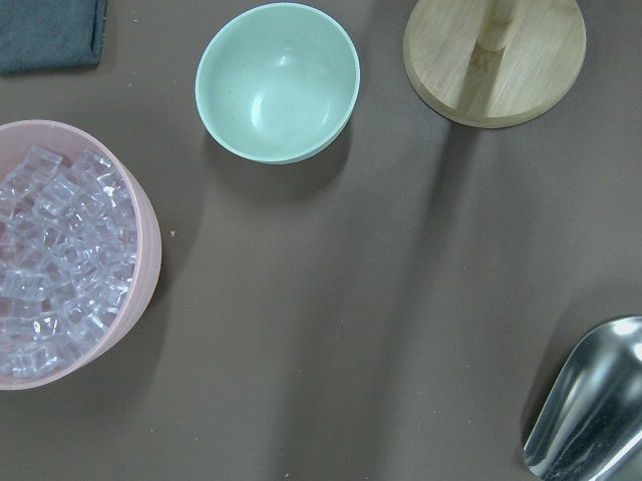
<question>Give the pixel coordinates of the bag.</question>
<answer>I'd need a view that shows the bag, and this one doesn't.</answer>
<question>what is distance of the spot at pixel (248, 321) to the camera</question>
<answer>~40.3 cm</answer>
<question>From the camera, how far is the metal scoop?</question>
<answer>~33.3 cm</answer>
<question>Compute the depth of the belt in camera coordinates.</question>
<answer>I'd need a view that shows the belt, and this one doesn't.</answer>
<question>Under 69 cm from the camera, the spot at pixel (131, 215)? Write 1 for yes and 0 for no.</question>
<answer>1</answer>
